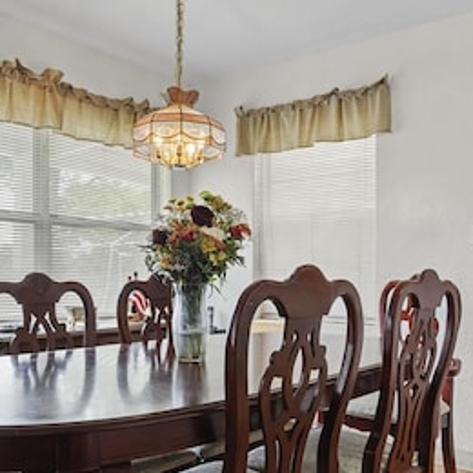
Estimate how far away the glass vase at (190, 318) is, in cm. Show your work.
Edges: (191, 283), (191, 362)
Physical size ≈ 26.0 cm
Apparent size = 362 − 283 = 79 px
Focal length ≈ 600 px
Distance from the camera = focal length × physical size ÷ apparent size = 600 × 26.0 ÷ 79 = 197.5 cm
